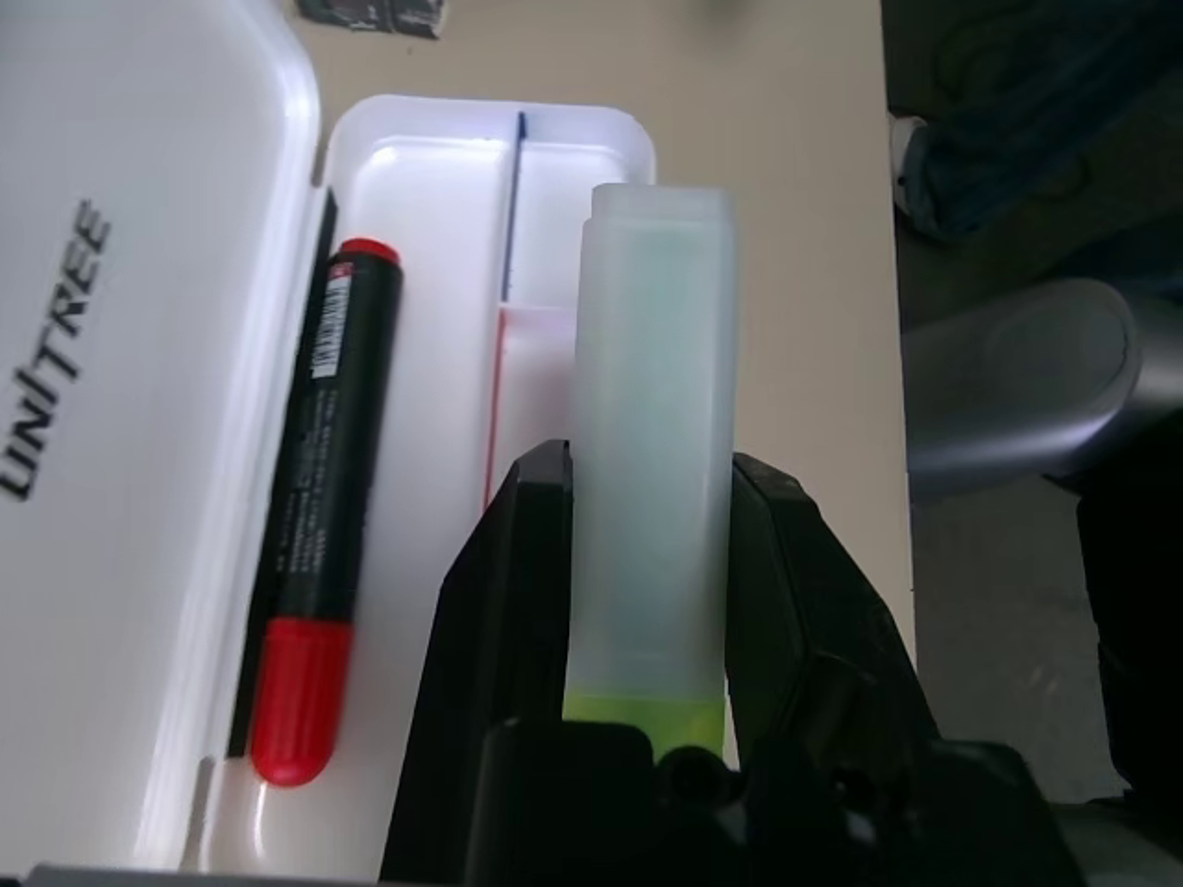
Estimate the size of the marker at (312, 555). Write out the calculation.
True span ≈ 12.6 cm
Endpoints: (281, 786), (357, 239)
Span in the image = √((357 − 281)² + (786 − 239)²) = 552 px
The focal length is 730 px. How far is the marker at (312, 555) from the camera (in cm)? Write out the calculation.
Depth = focal length × true span / span in the image = 730 × 12.6 / 552 = 16.7 cm
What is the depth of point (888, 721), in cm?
7.1
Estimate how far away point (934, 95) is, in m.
1.09
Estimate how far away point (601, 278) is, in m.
0.12
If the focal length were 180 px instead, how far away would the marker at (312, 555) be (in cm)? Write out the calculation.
Depth = focal length × true span / span in the image = 180 × 12.6 / 552 = 4.1 cm
